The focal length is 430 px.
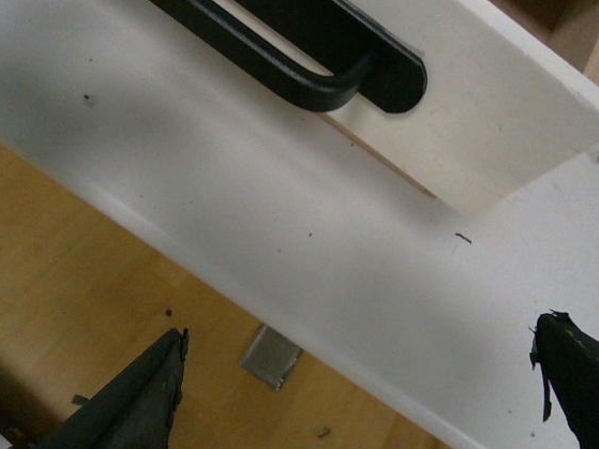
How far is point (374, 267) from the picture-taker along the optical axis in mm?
306

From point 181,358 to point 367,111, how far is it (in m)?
0.12

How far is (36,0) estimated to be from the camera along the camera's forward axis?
0.31 meters

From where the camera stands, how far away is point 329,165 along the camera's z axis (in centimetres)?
32.8

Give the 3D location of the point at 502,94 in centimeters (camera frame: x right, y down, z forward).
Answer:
(6.6, -4.2, 13.9)

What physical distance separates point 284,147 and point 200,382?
727 millimetres

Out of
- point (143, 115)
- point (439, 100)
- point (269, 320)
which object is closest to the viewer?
point (439, 100)

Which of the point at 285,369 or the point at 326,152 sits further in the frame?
the point at 285,369

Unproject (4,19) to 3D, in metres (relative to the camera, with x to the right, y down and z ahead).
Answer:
(-0.203, -0.141, 0.298)

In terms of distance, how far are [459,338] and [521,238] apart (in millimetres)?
112

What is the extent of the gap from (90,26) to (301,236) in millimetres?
218

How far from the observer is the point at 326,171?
0.33 metres

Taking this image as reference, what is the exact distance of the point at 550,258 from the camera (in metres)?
0.36

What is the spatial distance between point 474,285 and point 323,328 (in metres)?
0.13

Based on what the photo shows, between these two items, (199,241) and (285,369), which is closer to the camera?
(199,241)

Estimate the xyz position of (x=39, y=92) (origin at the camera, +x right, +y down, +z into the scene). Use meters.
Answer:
(-0.173, -0.087, 0.285)

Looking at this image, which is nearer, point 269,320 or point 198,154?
point 269,320

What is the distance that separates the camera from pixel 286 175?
0.31 metres

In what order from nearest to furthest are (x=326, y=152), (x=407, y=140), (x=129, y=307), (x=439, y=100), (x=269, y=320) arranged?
(x=439, y=100) → (x=407, y=140) → (x=269, y=320) → (x=326, y=152) → (x=129, y=307)

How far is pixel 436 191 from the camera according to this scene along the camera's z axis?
19.1 cm

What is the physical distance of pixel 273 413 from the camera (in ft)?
2.99

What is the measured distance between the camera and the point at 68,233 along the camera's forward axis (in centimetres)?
92.4

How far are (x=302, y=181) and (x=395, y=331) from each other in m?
0.13
